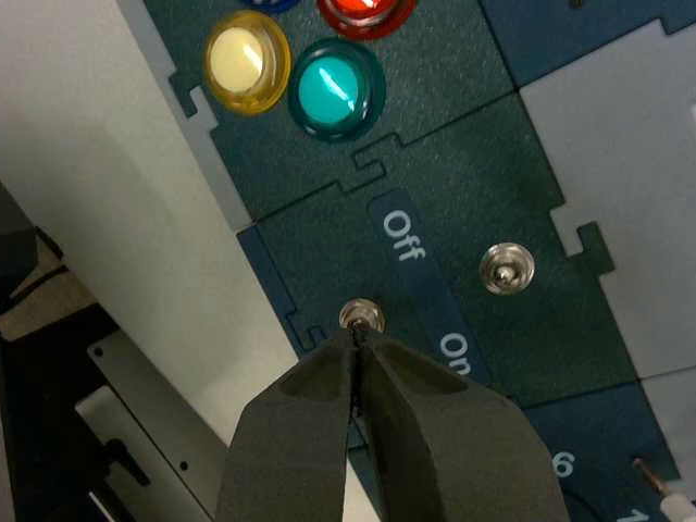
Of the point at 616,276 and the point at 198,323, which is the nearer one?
the point at 616,276

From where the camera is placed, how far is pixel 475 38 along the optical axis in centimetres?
14.1

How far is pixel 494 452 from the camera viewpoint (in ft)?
0.238

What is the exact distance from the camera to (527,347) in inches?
6.26

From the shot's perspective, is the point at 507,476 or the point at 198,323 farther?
the point at 198,323

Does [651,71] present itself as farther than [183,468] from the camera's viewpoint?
No

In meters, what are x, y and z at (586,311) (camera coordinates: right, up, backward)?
(0.076, -0.016, -0.151)

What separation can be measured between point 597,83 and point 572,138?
0.016 m

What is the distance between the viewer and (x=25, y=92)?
0.959 feet

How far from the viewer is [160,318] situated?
31.0 cm

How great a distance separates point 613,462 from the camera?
161 mm

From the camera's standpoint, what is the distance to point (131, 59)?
0.265 meters

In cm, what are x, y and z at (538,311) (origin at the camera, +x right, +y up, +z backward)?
(6.2, -1.7, -15.5)

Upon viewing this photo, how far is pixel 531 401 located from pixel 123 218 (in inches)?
10.30

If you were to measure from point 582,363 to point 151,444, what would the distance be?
0.431 m

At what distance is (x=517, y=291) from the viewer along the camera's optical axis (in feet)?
0.510

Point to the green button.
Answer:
(327, 91)

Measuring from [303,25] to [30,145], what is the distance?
25.3 centimetres

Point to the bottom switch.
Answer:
(360, 315)
